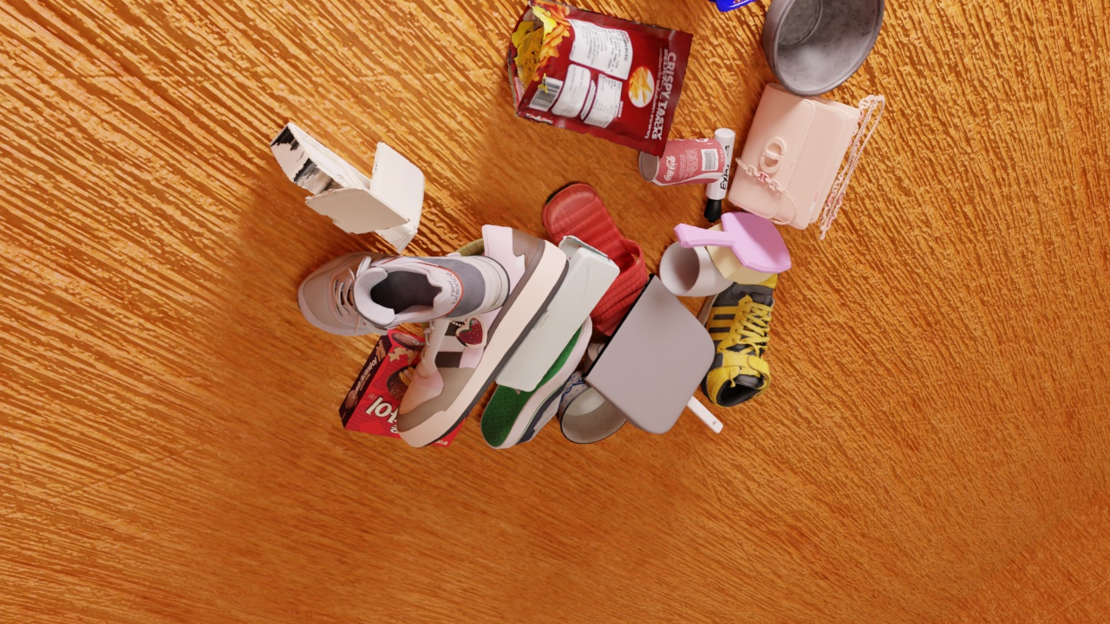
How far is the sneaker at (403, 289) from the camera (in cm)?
79.9
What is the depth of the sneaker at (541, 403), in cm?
106.1
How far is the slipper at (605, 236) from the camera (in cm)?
100.0
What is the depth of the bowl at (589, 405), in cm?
113.1
